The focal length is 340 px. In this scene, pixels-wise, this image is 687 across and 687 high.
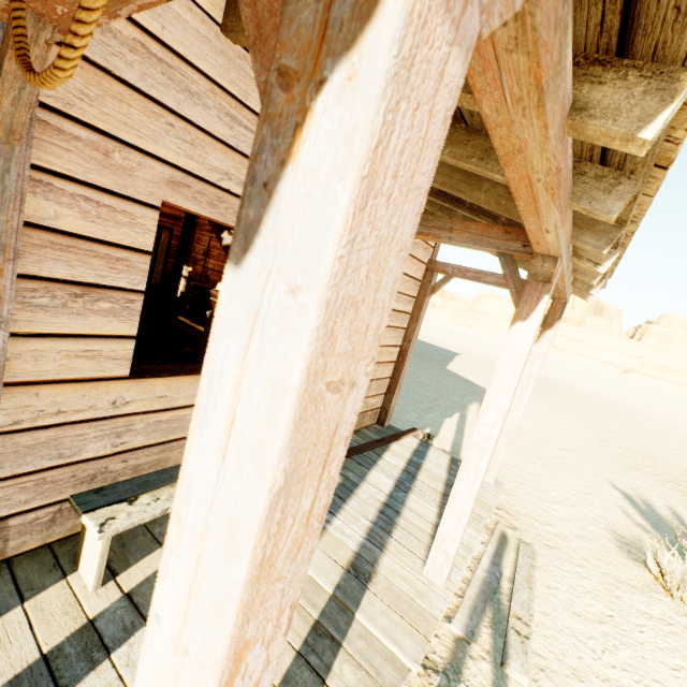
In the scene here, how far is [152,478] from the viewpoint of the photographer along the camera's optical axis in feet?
7.70

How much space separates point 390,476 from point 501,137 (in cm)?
387

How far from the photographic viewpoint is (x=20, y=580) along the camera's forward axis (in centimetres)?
192

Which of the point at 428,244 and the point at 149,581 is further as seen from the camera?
the point at 428,244

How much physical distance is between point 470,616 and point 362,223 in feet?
12.5

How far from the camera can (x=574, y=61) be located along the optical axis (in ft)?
3.42

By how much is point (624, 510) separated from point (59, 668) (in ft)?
26.6

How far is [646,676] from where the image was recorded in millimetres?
2975

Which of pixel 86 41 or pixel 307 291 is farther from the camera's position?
pixel 86 41

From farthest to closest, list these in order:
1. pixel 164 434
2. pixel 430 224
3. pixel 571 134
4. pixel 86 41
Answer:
1. pixel 430 224
2. pixel 164 434
3. pixel 571 134
4. pixel 86 41

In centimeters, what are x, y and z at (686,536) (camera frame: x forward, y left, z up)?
(596, -596, -335)

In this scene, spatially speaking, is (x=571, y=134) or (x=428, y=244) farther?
(x=428, y=244)

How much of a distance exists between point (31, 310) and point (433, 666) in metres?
3.49

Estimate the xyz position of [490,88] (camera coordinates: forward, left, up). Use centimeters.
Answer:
(83, -35, 61)

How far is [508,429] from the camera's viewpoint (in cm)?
466

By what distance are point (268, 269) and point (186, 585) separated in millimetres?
488

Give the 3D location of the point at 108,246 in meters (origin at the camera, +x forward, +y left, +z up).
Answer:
(1.91, 1.30, 0.54)

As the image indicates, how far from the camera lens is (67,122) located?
5.29 ft

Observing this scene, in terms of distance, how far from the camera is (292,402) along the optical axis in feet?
1.32

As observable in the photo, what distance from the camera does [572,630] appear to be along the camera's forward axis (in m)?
3.23

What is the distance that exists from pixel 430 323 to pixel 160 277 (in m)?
61.9

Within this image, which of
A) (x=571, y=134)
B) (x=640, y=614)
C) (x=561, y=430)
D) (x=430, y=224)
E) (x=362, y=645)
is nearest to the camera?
(x=571, y=134)

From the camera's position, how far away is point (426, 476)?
447 cm
